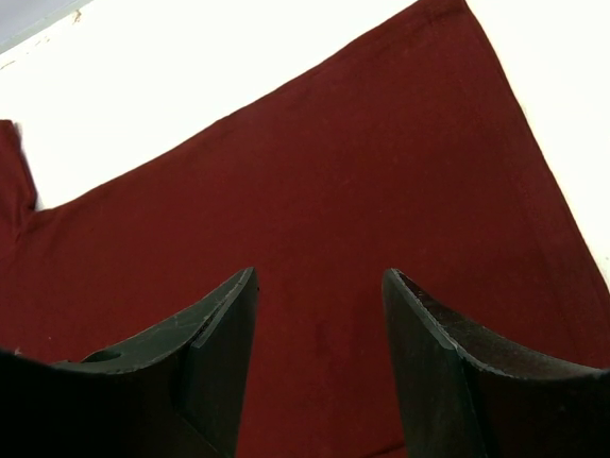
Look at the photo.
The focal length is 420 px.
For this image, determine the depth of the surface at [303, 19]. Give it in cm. Around 28.9 centimeters.
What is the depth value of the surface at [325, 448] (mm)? The surface at [325, 448] sits about 254 millimeters away.
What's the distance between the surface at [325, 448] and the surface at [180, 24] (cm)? Close to 32.2 centimeters.
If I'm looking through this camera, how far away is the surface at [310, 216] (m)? 0.273 meters or so.
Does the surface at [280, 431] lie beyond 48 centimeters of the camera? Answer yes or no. no
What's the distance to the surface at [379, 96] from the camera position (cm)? Looks like 26.4 centimeters.
